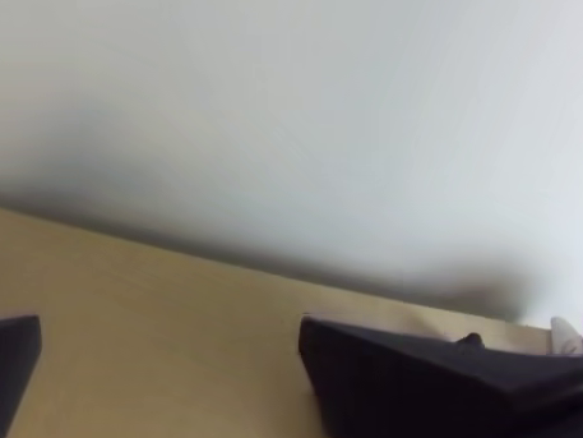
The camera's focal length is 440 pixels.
Which is closer to where the photo was taken from, the spot at pixel <287, 56> or the spot at pixel <535, 249>?
Closer: the spot at pixel <287, 56>
Please report the distance between the lens and the spot at pixel <507, 93>. Give it in cm.
Estimated at 61 centimetres.
Tell me how far it is between the spot at pixel <287, 56> and the spot at pixel <177, 28>. Give it in cm.
Roughly 14 centimetres in a straight line.
Need depth of the spot at pixel <221, 433> from the camera. Give it in cm.
It's roughly 39 centimetres from the lens.
